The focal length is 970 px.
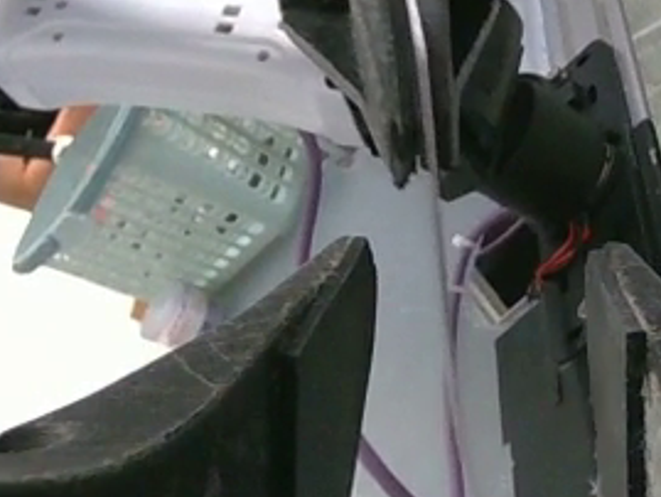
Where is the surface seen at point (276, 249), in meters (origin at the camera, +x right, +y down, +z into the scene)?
(-0.045, -0.001, 0.883)

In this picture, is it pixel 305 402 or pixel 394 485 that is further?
pixel 394 485

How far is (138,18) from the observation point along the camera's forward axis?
476mm

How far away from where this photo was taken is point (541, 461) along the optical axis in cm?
44.1

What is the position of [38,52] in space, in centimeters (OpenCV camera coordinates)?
(-13.7, -9.4, 48.5)

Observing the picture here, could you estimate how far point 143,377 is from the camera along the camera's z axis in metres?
0.101

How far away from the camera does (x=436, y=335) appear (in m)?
0.581

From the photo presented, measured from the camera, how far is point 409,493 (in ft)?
1.713

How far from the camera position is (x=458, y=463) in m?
0.500

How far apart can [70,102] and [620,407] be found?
1.490ft

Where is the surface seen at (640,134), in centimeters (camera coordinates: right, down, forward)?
(16.1, -5.9, 48.4)

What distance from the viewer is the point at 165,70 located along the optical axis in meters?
0.471

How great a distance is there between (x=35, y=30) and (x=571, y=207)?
0.273 m

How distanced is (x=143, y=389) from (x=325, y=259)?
0.048 meters

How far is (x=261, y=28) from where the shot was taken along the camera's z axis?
1.486ft

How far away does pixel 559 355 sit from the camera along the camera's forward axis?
46.0 cm

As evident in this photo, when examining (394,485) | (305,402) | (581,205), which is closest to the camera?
(305,402)

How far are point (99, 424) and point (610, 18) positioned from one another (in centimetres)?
53.3

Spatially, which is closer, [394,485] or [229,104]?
[229,104]

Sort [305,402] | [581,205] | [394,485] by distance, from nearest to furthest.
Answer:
[305,402] → [581,205] → [394,485]

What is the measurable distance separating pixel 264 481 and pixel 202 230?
80.2 centimetres

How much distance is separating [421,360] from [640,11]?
0.802 ft

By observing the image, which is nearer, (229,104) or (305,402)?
(305,402)
